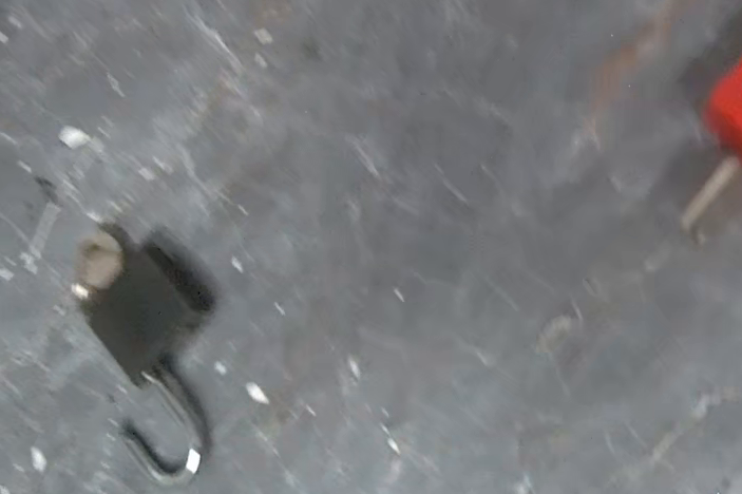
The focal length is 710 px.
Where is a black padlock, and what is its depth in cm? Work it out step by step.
Location: (143, 300)
Edge pixels: (119, 229), (199, 468)
Span in the image = √((199 − 119)² + (468 − 229)²) = 252 px
Actual span ≈ 7.8 cm
Depth = focal length × actual span ÷ span in the image = 710 × 7.8 ÷ 252 = 22.0 cm
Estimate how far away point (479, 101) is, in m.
0.21
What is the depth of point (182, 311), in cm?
21.6
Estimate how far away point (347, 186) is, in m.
0.22
